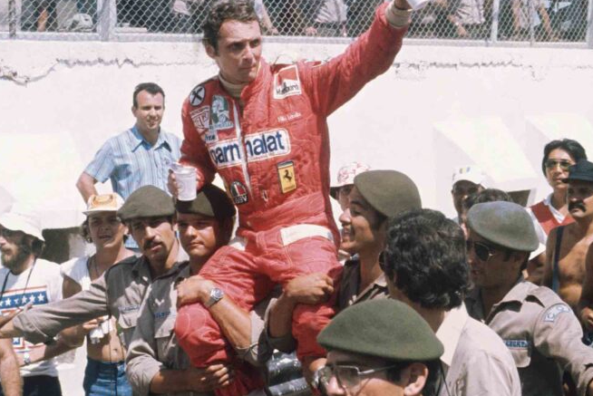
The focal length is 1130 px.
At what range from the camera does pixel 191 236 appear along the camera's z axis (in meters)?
4.93

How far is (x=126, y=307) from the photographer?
528 centimetres

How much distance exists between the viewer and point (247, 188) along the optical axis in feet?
15.5

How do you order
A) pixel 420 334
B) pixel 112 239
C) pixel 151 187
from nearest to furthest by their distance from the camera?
pixel 420 334, pixel 151 187, pixel 112 239

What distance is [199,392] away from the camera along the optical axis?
4779 millimetres

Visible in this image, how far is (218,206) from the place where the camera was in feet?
16.2

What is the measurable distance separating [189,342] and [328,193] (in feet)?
2.84

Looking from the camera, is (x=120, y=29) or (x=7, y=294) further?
(x=120, y=29)

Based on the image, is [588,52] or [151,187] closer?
[151,187]

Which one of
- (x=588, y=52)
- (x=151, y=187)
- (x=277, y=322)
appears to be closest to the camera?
(x=277, y=322)

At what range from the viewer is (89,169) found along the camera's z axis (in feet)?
27.5

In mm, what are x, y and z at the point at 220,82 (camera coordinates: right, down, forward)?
(-325, -498, 4844)

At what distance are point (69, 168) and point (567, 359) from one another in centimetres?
582

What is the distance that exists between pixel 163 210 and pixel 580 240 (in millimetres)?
2832

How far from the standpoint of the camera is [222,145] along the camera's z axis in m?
4.76

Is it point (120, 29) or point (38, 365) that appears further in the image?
point (120, 29)

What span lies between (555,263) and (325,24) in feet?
16.3

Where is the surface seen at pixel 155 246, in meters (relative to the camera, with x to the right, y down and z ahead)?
(-0.65, 0.23, 5.19)

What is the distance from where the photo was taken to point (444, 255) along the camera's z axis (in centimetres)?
368

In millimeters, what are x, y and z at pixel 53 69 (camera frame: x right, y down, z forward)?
(-2007, -1061, 9275)

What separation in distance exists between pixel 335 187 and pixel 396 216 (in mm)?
3900

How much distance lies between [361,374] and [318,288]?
4.08 feet

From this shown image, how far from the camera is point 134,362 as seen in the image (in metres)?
4.93
